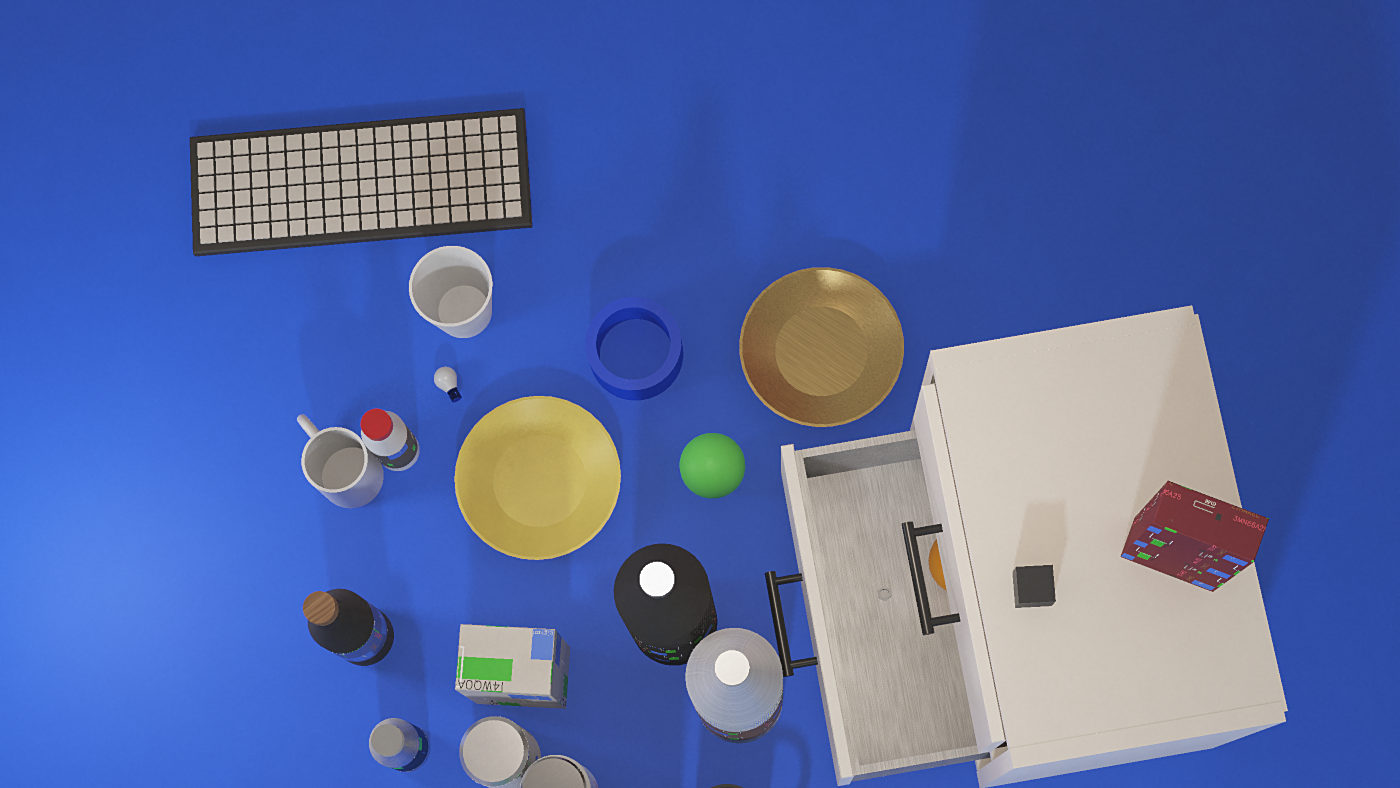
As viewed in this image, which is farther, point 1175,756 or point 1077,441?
point 1175,756

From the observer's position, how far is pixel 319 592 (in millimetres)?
2078

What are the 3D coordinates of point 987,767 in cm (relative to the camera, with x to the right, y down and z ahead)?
(27.0, 35.1, 213.2)

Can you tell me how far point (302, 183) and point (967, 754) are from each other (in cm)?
91.5

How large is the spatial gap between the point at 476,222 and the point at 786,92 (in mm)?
357

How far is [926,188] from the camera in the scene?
2.383 metres

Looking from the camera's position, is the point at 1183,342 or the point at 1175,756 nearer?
the point at 1183,342

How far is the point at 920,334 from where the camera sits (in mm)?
2348

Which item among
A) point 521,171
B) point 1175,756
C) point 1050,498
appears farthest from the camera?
point 521,171

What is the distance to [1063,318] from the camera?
7.698 ft

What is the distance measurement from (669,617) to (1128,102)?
788 mm

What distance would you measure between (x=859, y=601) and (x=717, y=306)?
1.127ft

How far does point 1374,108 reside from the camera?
7.820ft

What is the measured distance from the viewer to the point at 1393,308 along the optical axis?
233.6cm

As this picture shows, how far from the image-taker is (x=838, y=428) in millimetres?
2330

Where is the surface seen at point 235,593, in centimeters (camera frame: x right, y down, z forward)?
(-47.4, 20.4, 231.5)

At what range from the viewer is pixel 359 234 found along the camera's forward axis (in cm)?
238.0

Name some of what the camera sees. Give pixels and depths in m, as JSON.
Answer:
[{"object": "bottle", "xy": [389, 439], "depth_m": 2.229}, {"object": "ball", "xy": [712, 465], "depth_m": 2.258}]
